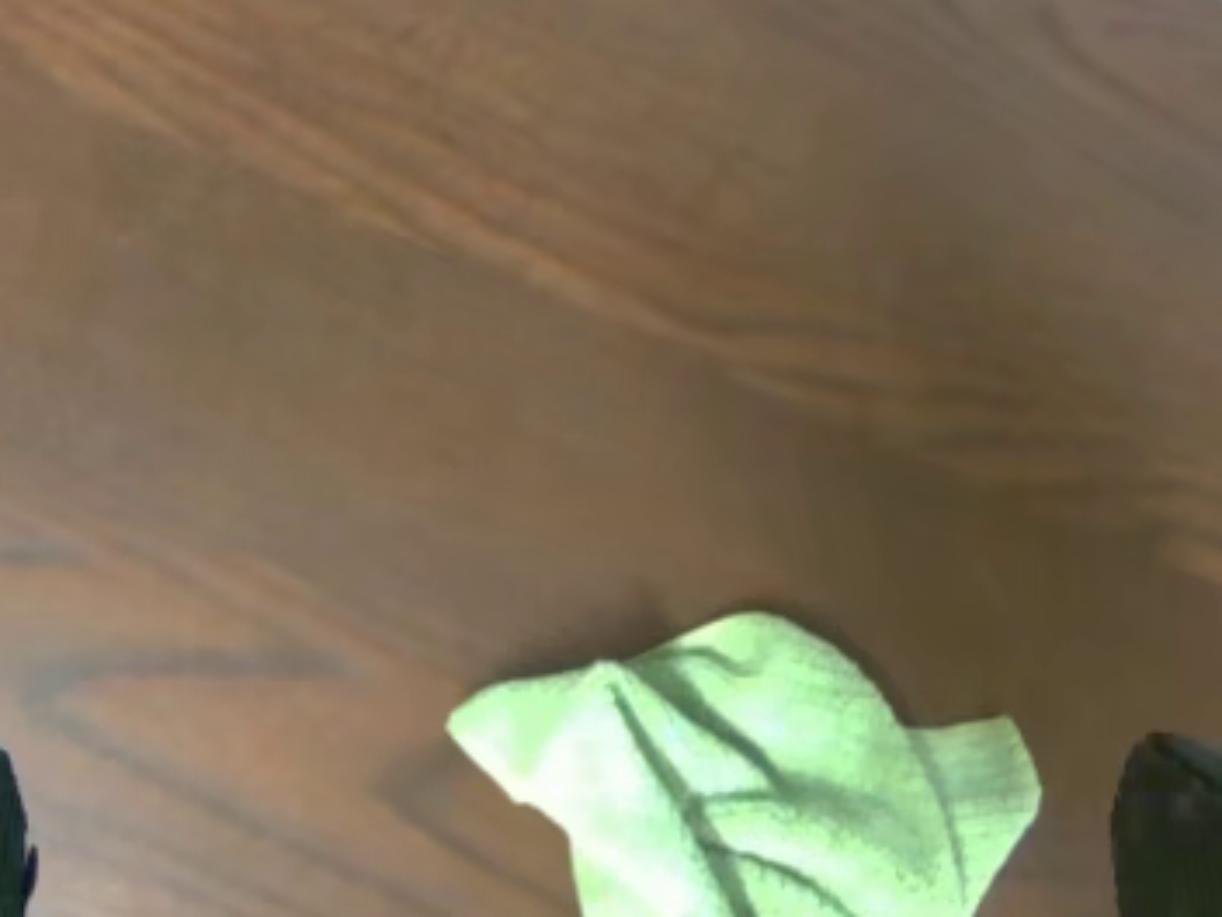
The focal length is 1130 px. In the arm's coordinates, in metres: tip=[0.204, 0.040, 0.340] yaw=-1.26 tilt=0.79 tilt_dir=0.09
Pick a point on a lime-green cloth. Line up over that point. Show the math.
Lime-green cloth: at (796, 831)
Spot straight below the gripper: (353, 814)
Gap right in the image ≈ 0.155 m
Gap up in the image ≈ -0.005 m
Image right, in the arm's axes = (cos(yaw), sin(yaw)) = (cos(-1.26), sin(-1.26)) = (0.306, -0.952)
Image up, in the arm's axes = (-sin(yaw), cos(yaw)) = (0.952, 0.306)
Move = gap right * image right + gap up * image up = 0.155 * (0.306, -0.952) + (-0.005) * (0.952, 0.306) = (0.043, -0.149) m
New position = tip + move = (0.204, 0.040) + (0.043, -0.149) = (0.247, -0.109) m
Distance to move = sqrt(0.043^2 + (-0.149)^2) = 0.155 m
Already lined up (within 0.02 m)? 0.155 >= 0.02, so no
